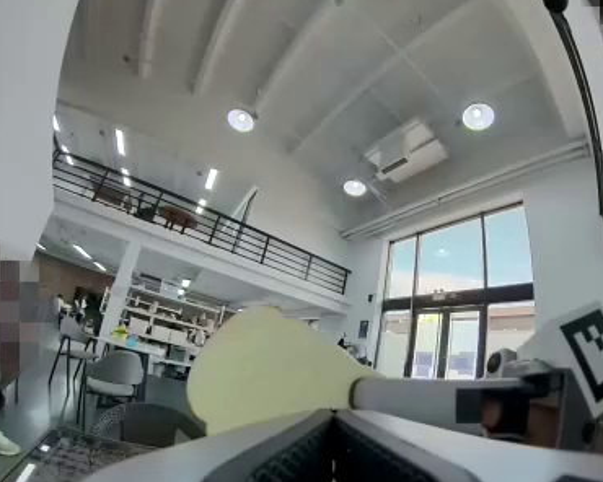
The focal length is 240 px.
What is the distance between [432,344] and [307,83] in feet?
19.17

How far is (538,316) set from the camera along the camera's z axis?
269.0 centimetres

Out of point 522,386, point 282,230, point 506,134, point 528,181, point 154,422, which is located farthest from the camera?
point 282,230

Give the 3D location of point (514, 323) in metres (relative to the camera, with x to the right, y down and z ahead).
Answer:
(3.633, 1.253, 3.156)

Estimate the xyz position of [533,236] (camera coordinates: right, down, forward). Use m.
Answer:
(3.944, -0.265, 3.242)

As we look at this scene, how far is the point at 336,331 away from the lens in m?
6.31

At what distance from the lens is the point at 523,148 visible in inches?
143.64

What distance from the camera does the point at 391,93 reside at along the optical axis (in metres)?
4.37

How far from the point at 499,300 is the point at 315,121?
5.22m

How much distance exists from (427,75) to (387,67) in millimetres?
734

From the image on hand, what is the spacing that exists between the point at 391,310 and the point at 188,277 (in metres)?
5.43

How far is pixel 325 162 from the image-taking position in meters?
6.27

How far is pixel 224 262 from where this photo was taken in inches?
200.15

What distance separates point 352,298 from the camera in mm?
6395

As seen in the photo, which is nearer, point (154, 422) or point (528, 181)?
point (154, 422)

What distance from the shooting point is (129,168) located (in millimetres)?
7002

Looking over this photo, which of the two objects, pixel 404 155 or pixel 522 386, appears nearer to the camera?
pixel 522 386

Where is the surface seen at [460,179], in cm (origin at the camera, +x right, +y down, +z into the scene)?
(329.3, -141.6, 465.3)

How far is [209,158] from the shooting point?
6.31 metres

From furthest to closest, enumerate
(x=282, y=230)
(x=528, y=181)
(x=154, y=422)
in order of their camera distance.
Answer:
(x=282, y=230) → (x=528, y=181) → (x=154, y=422)

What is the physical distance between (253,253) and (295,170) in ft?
8.89

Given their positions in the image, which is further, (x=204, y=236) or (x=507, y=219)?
(x=204, y=236)

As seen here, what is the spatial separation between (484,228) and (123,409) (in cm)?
584.7
